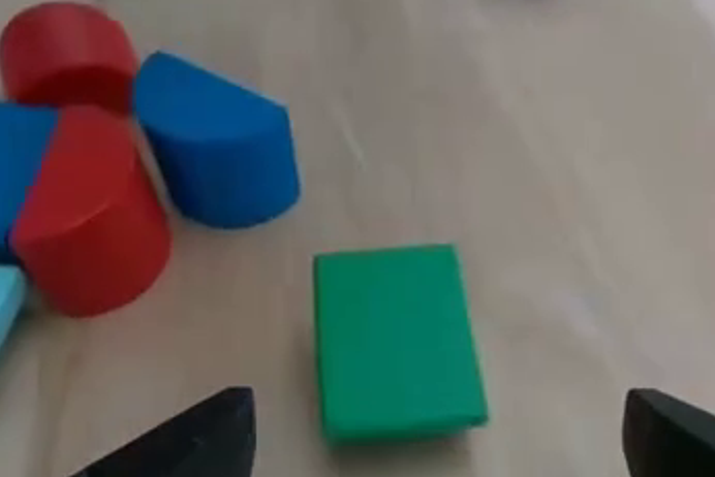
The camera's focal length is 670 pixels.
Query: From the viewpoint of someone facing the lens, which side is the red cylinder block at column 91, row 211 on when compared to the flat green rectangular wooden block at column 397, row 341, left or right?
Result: right
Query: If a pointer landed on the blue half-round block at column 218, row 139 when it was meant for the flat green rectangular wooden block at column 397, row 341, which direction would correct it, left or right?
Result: right
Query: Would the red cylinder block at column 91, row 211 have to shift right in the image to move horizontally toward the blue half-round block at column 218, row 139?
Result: yes
